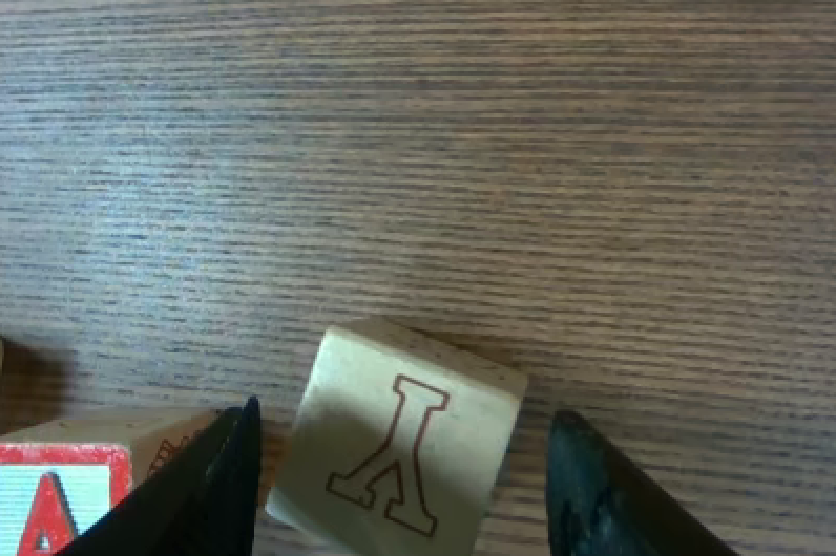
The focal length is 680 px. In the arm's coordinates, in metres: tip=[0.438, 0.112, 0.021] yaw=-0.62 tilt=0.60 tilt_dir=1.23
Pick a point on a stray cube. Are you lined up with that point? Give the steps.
Stray cube: pixel (406, 412)
Spot straight below the gripper: (402, 440)
Offset right in the image ≈ 0.000 m
Offset up in the image ≈ 0.004 m
Image right, in the arm's axes = (cos(yaw), sin(yaw)) = (cos(-0.62), sin(-0.62)) = (0.814, -0.581)
Image up, in the arm's axes = (-sin(yaw), cos(yaw)) = (0.581, 0.814)
Move = offset right × image right + offset up × image up = 0.000 × (0.814, -0.581) + 0.004 × (0.581, 0.814) = (0.002, 0.003) m
New position = tip + move = (0.438, 0.112) + (0.002, 0.003) = (0.440, 0.115) m
Distance to move = √(0.002² + 0.003²) = 0.004 m
Lined up (within 0.02 m)? 0.004 < 0.02, so yes
